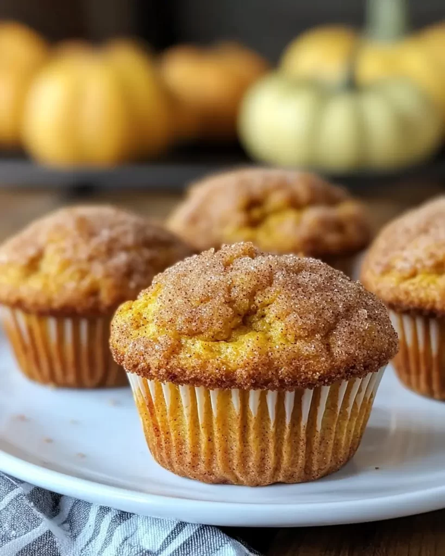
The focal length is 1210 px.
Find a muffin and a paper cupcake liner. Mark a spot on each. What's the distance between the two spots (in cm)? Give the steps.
Muffin: pixel (252, 365), depth: about 31.5 cm
Paper cupcake liner: pixel (253, 429), depth: about 33.1 cm
Offset in the image plane: about 1.8 cm
Depth offset = 33.1 - 31.5 = 1.6 cm
Distance = sqrt(offset in the image plane^2 + depth offset^2) = sqrt(1.8^2 + 1.6^2) = 2.4 cm
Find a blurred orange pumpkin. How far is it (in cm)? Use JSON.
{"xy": [96, 107], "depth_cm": 72.0}
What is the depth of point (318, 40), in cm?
88.8
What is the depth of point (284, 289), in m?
0.328
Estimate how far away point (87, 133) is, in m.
0.725
